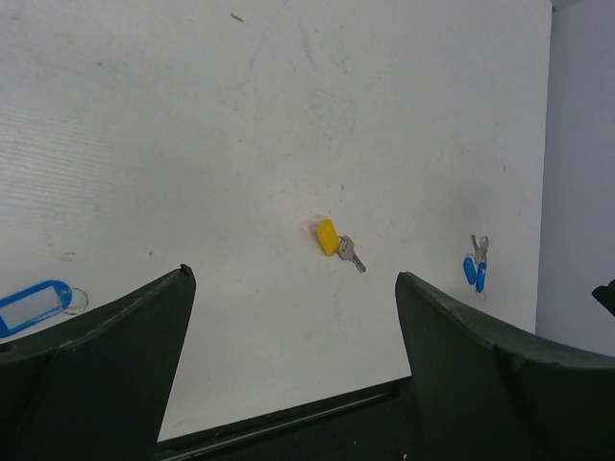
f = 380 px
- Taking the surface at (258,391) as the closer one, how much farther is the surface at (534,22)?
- ~37.2 cm
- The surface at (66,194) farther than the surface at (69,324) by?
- ~15.0 cm
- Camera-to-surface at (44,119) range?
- ~23.3 cm
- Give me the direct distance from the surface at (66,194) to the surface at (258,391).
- ~22.4 cm
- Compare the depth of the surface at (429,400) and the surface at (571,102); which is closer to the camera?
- The surface at (429,400)
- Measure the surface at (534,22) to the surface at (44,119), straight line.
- ~83.8 cm
